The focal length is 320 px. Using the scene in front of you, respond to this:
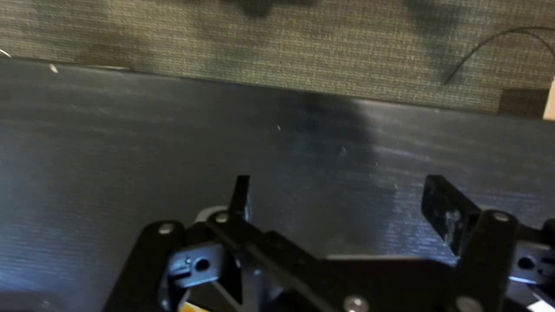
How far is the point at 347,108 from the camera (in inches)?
9.27

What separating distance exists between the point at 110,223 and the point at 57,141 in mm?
80

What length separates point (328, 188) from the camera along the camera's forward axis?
0.252m

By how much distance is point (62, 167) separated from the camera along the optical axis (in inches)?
10.25

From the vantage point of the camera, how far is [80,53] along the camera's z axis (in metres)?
0.958

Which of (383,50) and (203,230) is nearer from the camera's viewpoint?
(203,230)

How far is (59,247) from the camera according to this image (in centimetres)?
28.1

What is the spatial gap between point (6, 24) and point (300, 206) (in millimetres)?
1166

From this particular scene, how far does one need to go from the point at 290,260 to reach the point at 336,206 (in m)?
0.175

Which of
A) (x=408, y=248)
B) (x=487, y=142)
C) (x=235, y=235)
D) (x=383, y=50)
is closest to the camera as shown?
(x=235, y=235)

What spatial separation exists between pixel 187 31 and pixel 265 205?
2.668 feet

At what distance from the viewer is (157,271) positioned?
8.8cm

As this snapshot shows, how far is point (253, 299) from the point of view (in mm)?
100

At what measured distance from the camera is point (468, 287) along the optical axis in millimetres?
74

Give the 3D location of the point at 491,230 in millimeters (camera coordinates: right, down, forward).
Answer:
(70, 24, 105)

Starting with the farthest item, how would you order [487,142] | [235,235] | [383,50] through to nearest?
[383,50]
[487,142]
[235,235]

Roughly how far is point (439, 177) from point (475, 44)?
91.5 cm

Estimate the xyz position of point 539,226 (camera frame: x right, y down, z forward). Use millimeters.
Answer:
(202, 54, 248)

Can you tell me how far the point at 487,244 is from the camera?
93 mm

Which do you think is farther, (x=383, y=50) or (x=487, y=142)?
(x=383, y=50)

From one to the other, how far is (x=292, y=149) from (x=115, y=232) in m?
0.170

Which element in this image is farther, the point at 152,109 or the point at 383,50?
the point at 383,50

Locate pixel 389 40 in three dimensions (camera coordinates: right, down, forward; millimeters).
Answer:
(307, -324, 888)
